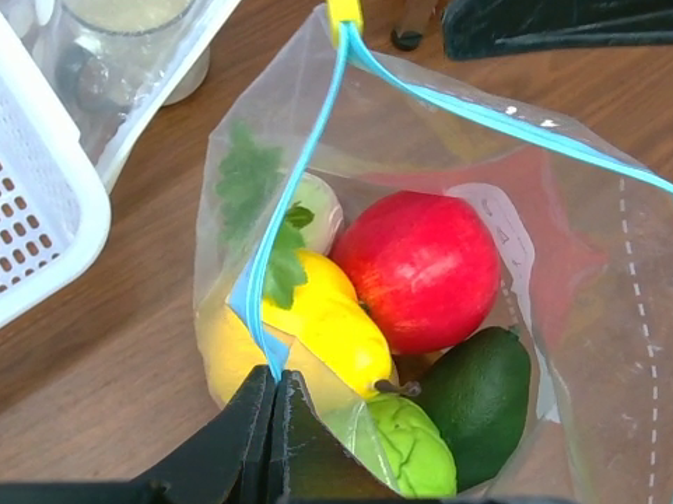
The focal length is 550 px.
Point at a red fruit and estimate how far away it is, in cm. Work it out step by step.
Location: (419, 255)
Opposite edges: (381, 199), (470, 335)
Span in pixels = √((470 − 381)² + (335 − 199)²) = 163 px
Actual span ≈ 7.4 cm
Depth = focal length × actual span ÷ span in pixels = 550 × 7.4 ÷ 163 = 25.0 cm
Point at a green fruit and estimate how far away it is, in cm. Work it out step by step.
Location: (475, 388)
Opposite edges: (457, 347), (509, 455)
Span in pixels = √((509 − 457)² + (455 − 347)²) = 120 px
Actual span ≈ 5.4 cm
Depth = focal length × actual span ÷ span in pixels = 550 × 5.4 ÷ 120 = 24.8 cm
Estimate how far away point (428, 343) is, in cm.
24.7
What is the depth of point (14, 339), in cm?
34.4
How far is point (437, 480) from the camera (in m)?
0.209
